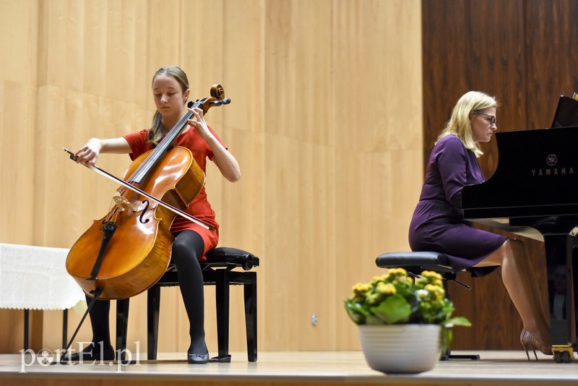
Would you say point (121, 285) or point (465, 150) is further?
point (465, 150)

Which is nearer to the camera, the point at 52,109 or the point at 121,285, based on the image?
the point at 121,285

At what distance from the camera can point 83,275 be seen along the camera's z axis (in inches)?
214

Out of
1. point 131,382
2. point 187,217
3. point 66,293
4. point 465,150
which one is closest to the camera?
point 131,382

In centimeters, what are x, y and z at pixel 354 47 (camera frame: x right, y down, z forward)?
(49, -109, 1237)

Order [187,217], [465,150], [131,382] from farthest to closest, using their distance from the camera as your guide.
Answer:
[465,150], [187,217], [131,382]

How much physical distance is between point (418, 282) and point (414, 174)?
7532mm

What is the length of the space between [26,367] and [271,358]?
2880 millimetres

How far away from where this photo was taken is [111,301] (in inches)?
373

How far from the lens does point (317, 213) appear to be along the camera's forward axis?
1201 cm

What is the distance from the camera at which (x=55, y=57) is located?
919cm

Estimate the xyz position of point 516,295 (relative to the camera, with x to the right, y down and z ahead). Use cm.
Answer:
(88, 40, 642)

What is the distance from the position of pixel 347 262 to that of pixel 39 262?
13.2 feet

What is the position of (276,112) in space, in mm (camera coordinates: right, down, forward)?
(-88, -560, 11530)

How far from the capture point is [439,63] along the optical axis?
11766mm

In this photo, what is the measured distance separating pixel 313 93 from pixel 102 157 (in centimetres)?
291

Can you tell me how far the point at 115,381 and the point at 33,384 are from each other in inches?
13.0

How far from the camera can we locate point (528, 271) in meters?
6.49

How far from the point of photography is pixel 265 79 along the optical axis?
37.5ft

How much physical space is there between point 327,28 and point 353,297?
812cm

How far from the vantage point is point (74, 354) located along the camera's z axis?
5.92m

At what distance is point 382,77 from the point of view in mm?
12225

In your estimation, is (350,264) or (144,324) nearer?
(144,324)
